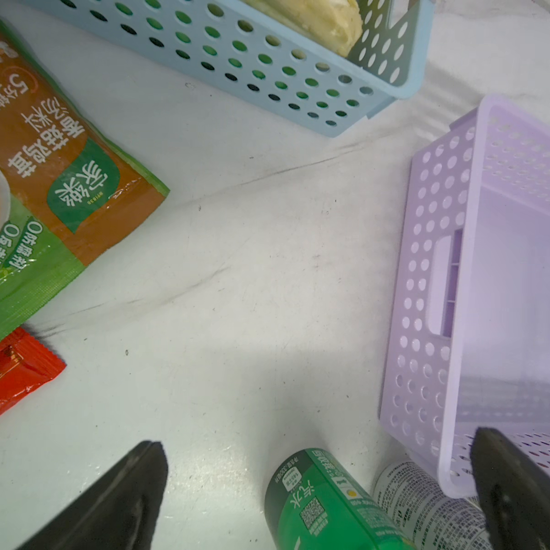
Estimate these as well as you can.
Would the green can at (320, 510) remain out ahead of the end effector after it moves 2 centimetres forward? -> Yes.
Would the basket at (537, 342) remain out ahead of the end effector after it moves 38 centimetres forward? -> No.
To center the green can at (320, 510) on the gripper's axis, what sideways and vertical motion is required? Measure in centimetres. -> 1.1 centimetres to the right, 10.9 centimetres down.
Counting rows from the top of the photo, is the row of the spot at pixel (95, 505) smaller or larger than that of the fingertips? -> Larger.
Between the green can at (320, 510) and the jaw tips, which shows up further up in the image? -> The jaw tips.
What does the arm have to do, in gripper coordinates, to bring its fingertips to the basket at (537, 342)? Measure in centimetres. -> 27.5 centimetres to the right, 13.9 centimetres down, 22.7 centimetres forward.
